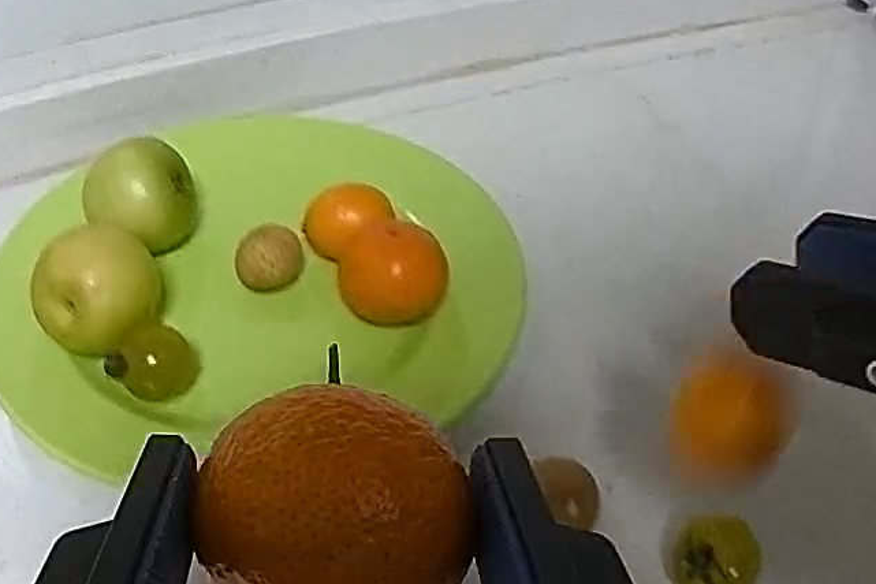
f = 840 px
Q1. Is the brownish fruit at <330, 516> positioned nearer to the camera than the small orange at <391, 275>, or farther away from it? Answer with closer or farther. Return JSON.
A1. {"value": "closer"}

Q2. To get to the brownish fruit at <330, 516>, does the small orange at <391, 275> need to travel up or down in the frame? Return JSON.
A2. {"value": "down"}

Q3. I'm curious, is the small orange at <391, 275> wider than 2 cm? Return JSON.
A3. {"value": true}

